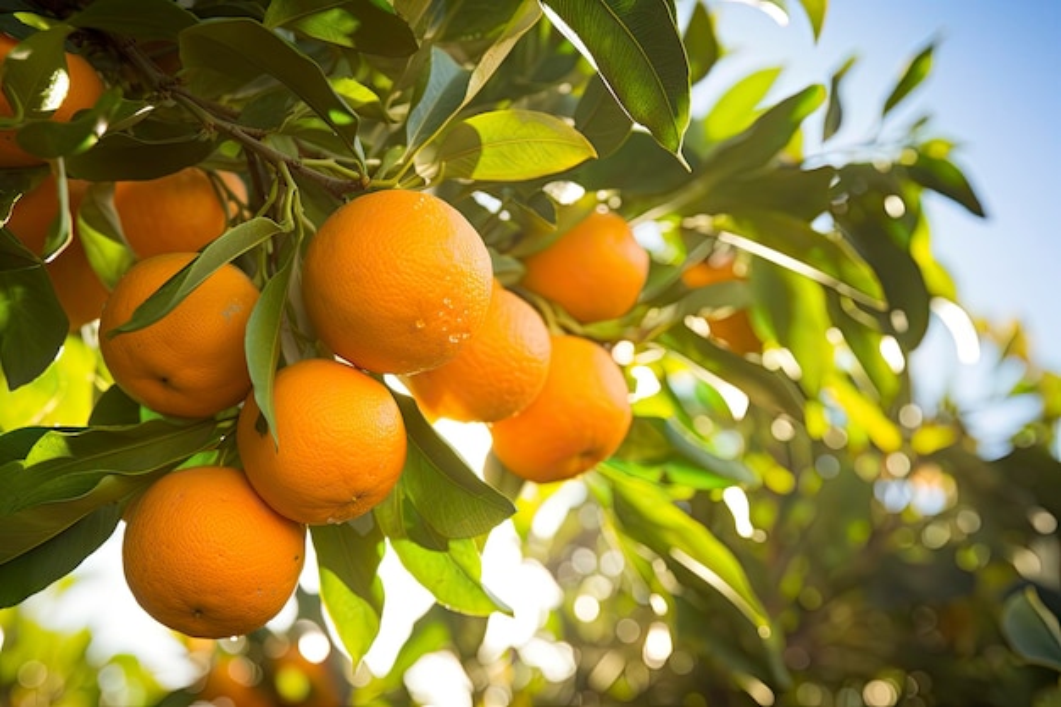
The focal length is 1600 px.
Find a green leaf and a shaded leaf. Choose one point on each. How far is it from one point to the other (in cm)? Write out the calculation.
Green leaf: at (268, 336), depth ≈ 57.7 cm
Shaded leaf: at (511, 146), depth ≈ 64.2 cm
Gap in the image plane ≈ 11.6 cm
Depth gap = 64.2 - 57.7 = 6.5 cm
Total distance = √(gap in the image plane² + depth gap²) = √(11.6² + 6.5²) = 13.3 cm
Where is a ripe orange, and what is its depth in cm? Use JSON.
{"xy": [397, 282], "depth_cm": 59.4}
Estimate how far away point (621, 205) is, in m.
0.81
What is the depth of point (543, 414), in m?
0.72
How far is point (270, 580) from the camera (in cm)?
61.8
